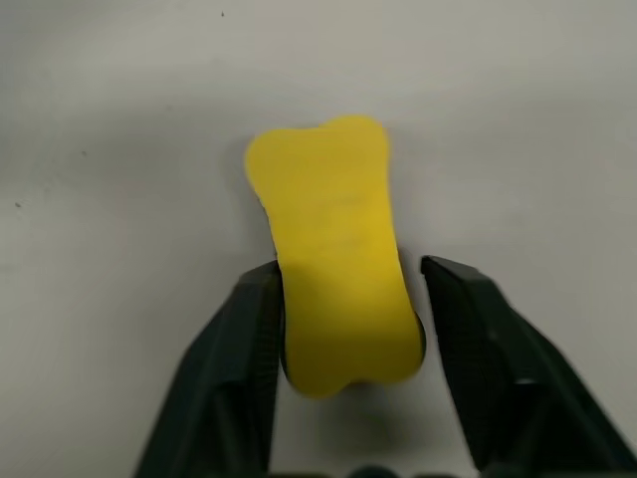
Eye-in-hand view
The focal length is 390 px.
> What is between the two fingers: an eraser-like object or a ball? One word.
Eraser
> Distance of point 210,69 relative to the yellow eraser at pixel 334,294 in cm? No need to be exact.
My estimate is 9 cm.
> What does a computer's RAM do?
Holds data in temporary use
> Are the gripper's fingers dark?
Yes, the gripper's fingers are dark.
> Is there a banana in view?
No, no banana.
